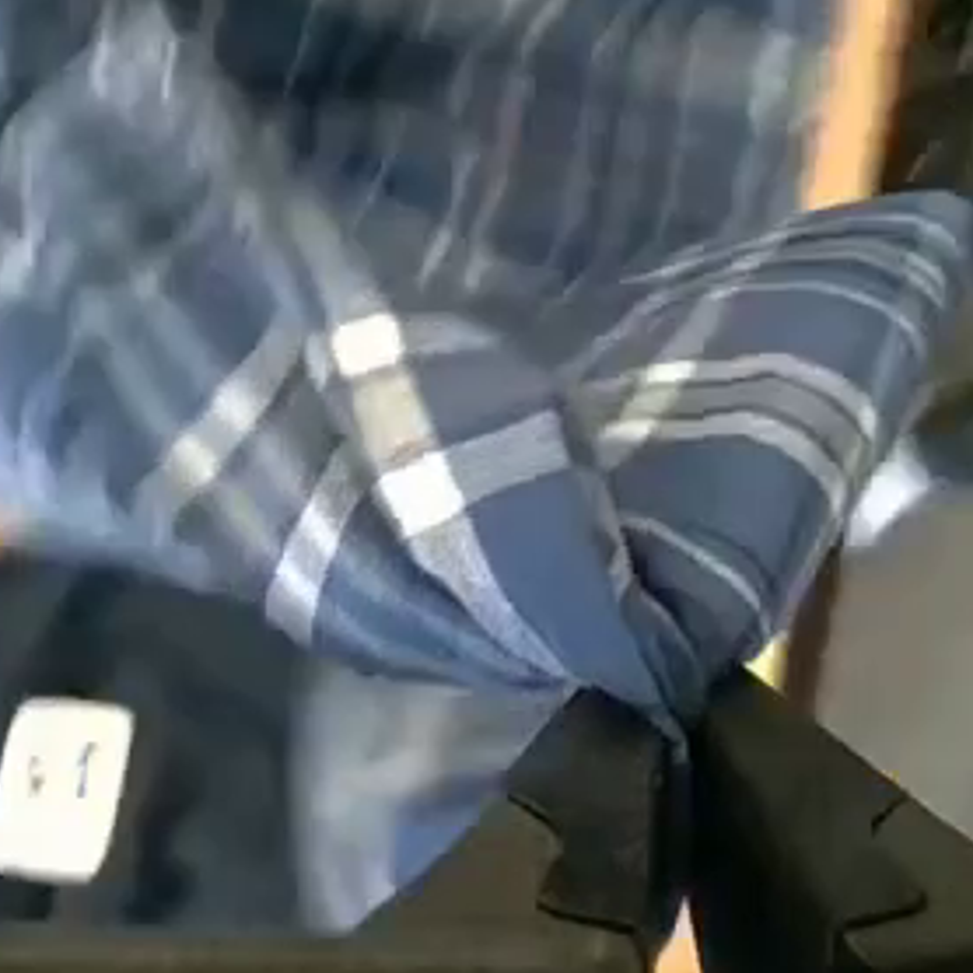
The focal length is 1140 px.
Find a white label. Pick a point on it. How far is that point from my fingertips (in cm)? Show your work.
Where the fingertips would meet: pixel (676, 712), depth ≈ 11.0 cm
White label: pixel (61, 771), depth ≈ 35.6 cm
Ahead = object depth − fingertip depth = 35.6 − 11.0 = 24.6 cm
Right of the fingertips ≈ -17.1 cm
Down from the fingertips ≈ 6.2 cm
Total distance = √(ahead² + right² + down²) = √(24.6² + (-17.1)² + 6.2²) = 30.6 cm
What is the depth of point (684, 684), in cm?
9.2
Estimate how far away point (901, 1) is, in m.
0.430
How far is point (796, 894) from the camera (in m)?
0.067
